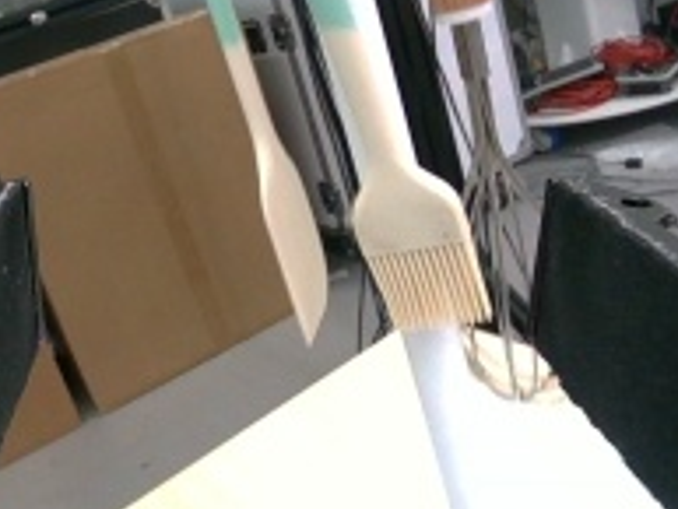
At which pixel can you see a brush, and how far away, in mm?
(412, 240), 230 mm

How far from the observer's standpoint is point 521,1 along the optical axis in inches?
118.89

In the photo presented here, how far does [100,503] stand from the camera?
5.475ft

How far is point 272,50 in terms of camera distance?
2.192 meters

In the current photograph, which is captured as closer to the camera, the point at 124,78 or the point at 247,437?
the point at 247,437

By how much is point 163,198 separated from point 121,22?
53.0cm

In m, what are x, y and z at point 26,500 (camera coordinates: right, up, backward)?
(-0.734, -0.581, -1.739)

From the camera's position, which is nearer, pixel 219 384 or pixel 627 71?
pixel 219 384

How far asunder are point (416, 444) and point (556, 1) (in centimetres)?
271.9

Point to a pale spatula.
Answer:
(286,222)

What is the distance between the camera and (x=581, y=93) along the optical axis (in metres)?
2.873

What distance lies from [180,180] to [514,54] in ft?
5.014

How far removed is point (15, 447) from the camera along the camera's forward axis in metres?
1.854

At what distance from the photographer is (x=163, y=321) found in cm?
199.7

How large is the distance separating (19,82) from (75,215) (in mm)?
350

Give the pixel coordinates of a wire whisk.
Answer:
(490,215)

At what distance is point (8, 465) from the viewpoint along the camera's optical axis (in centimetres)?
187.4

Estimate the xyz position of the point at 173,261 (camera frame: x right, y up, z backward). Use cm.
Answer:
(-43.7, -1.8, -198.0)

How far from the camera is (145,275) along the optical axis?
194.0 centimetres

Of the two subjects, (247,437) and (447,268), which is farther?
(247,437)
